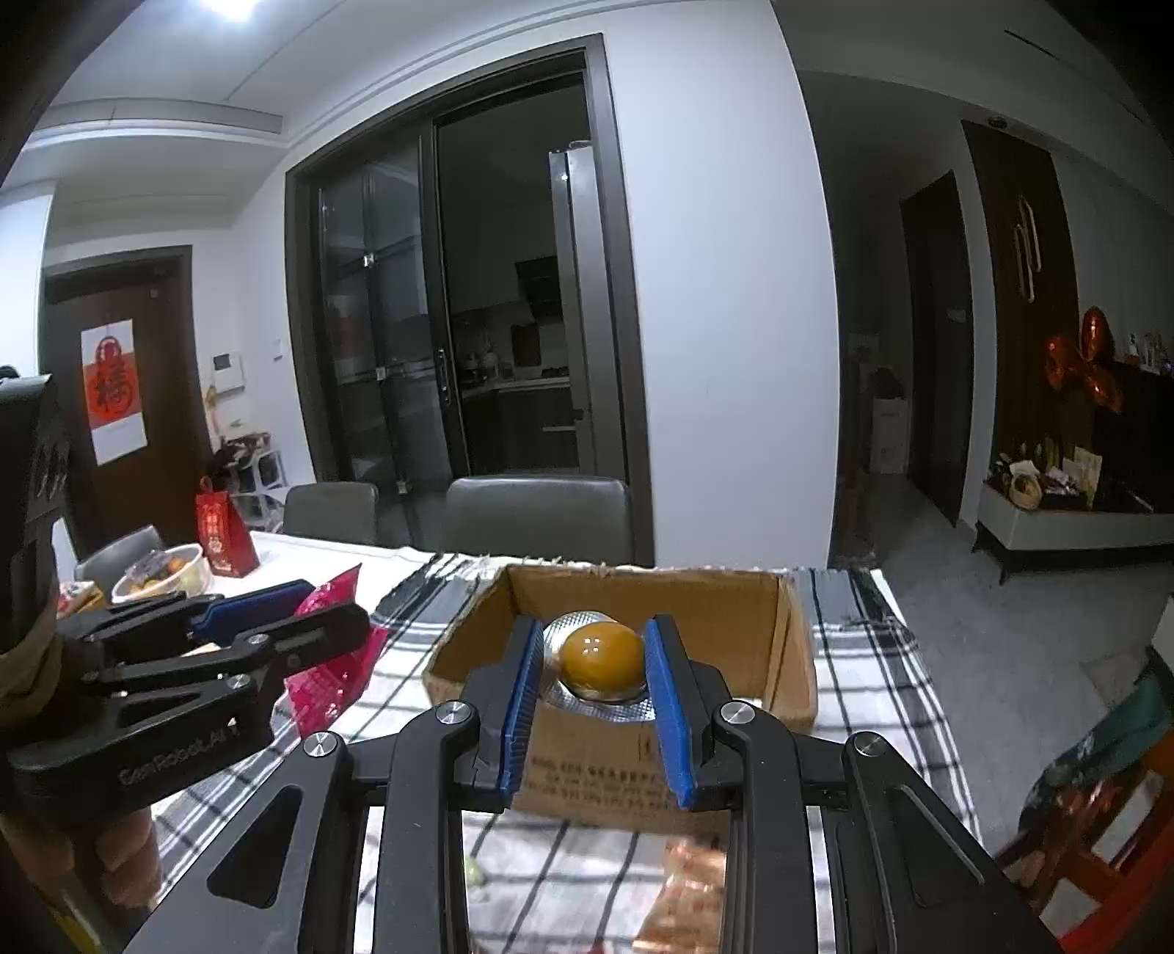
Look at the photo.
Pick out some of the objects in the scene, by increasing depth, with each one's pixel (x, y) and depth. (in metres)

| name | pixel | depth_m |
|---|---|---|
| cardboard box | [751, 627] | 0.336 |
| red gift bag | [224, 539] | 0.699 |
| dark gray chair | [567, 517] | 0.739 |
| dark gray chair | [337, 511] | 0.878 |
| brown door | [933, 225] | 1.771 |

